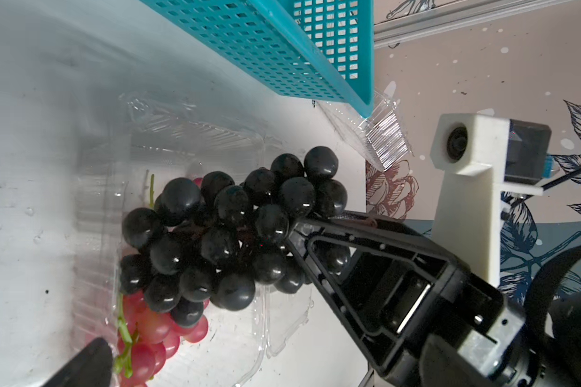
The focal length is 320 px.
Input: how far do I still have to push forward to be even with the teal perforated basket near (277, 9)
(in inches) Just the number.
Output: 5.2
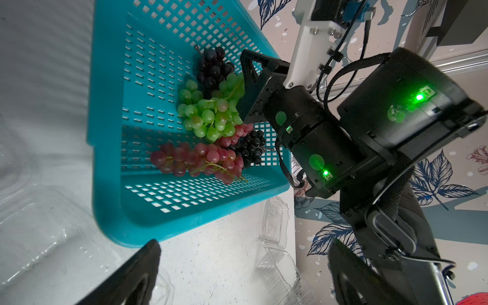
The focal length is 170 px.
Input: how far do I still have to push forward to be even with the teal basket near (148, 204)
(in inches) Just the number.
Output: 1.9
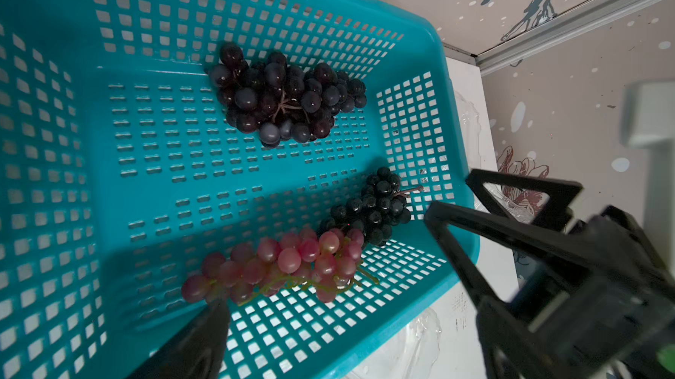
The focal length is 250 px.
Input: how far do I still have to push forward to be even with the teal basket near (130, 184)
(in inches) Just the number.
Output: 4.0
